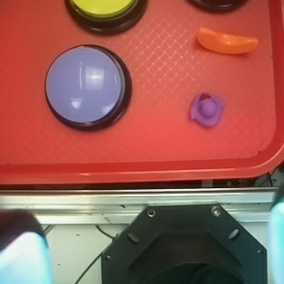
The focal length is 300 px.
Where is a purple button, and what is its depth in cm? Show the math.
Position in the image: (87, 86)
Edge pixels: (45, 88), (129, 88)
Size in the image = 129 - 45 = 84 px
True size ≈ 8.1 cm
Depth = focal length · true size / size in the image = 300 · 8.1 / 84 = 28.9 cm
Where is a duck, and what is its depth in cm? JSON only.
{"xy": [207, 109], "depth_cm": 28.6}
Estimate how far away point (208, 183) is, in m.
0.30
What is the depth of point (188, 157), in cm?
30.8
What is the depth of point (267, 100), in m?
0.32
